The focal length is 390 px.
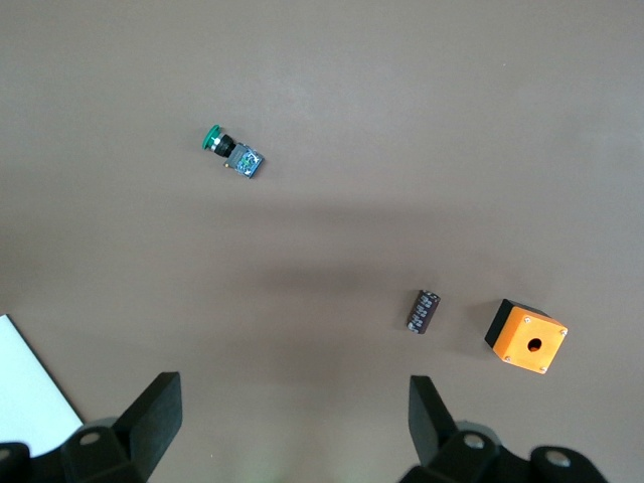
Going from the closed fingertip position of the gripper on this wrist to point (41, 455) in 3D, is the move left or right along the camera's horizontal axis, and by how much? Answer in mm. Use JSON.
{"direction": "left", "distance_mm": 67}

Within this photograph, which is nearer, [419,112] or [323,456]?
[419,112]

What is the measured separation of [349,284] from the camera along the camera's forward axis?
59.4 centimetres

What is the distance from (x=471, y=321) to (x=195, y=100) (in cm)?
52.4

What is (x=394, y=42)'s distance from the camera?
51.6 cm

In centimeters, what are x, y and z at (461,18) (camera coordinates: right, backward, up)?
(18.1, -51.0, 29.7)

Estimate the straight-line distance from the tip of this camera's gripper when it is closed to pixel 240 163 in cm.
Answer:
40.6

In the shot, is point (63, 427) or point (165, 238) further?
point (63, 427)

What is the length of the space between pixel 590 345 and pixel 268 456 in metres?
0.566

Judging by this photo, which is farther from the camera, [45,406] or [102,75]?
[45,406]

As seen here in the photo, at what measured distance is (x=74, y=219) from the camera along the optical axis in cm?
56.1

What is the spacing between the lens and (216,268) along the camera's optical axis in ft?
1.913

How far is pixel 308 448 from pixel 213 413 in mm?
171

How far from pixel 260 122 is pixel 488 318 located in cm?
45.6

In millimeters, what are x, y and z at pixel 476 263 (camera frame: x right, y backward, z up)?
(231, -590, -30)

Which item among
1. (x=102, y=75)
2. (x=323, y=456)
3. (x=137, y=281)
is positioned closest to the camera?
(x=102, y=75)

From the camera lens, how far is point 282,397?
0.637 metres

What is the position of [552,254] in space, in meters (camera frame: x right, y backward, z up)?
(0.348, -0.589, -0.017)

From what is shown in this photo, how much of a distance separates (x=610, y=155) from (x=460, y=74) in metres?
0.251

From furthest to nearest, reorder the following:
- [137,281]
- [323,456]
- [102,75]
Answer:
[323,456], [137,281], [102,75]

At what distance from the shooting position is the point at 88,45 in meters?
0.508

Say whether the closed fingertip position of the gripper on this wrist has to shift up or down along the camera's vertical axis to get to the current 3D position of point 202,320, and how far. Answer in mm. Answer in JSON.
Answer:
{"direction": "down", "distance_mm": 60}

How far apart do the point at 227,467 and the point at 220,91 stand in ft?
2.003

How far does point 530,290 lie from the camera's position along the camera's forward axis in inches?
23.70

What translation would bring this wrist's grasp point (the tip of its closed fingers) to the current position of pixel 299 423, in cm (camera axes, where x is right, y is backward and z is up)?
(-3.1, -48.5, -24.2)

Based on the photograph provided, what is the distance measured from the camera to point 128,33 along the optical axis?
1.659 feet

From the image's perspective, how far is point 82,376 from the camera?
2.035 ft
